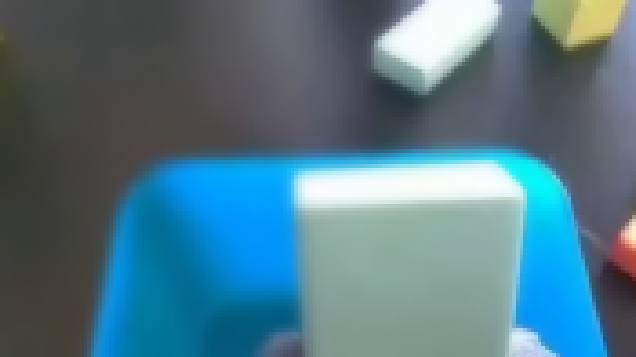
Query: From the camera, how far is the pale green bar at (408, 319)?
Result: Approximately 0.085 meters.
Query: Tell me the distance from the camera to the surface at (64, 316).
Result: Approximately 0.243 meters.
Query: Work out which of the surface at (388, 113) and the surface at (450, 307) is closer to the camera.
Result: The surface at (450, 307).
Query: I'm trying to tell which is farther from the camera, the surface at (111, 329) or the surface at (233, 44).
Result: The surface at (233, 44).
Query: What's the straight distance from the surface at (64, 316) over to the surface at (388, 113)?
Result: Approximately 0.161 meters.
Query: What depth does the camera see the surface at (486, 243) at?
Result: Approximately 0.082 meters.
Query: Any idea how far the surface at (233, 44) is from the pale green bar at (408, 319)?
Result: Approximately 0.270 meters.
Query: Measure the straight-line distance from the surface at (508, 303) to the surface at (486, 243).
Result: Approximately 0.010 meters.
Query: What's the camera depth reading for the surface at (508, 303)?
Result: Approximately 0.084 meters.
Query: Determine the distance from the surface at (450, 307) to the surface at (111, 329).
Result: Approximately 0.108 meters.
